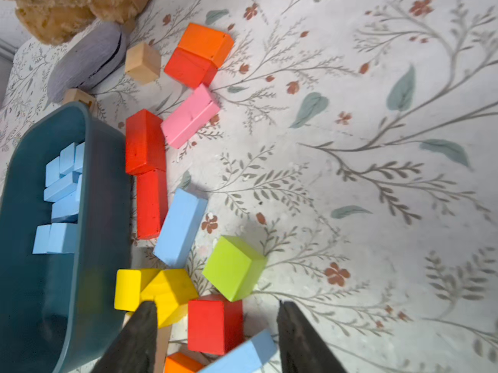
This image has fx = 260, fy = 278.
Operator: Across the image, toward the red cube at pixel (x=214, y=315), which way does the teal tray at pixel (x=50, y=320) need to go? Left or right?
Robot: Right
Operator: Is the teal tray at pixel (x=50, y=320) positioned nearer to the camera than the red cube at pixel (x=214, y=315), or farther away from it? Answer with closer or farther.
Robot: Farther
Operator: Does the pink bar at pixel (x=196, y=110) have a width smaller than 0.7 inches? True or false?
Robot: False
Operator: Up or down in the image: which way must the teal tray at pixel (x=50, y=320) move to reach the pink bar?
Robot: Up
